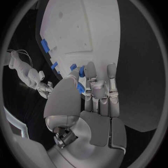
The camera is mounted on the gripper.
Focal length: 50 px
The board seen at x=76, y=31 is how far from the camera?
=> Roughly 6.9 centimetres
More than 30 centimetres between the camera and pixel x=83, y=85?
=> Nope
Is the distance from the camera to pixel x=100, y=41 smaller than the distance from the camera to pixel x=60, y=47?
=> Yep
Pixel x=120, y=55 or pixel x=51, y=78, which one's closer?
=> Pixel x=120, y=55
Depth comparison between pixel x=55, y=84 and pixel x=82, y=51: which is farther?
=> Pixel x=55, y=84
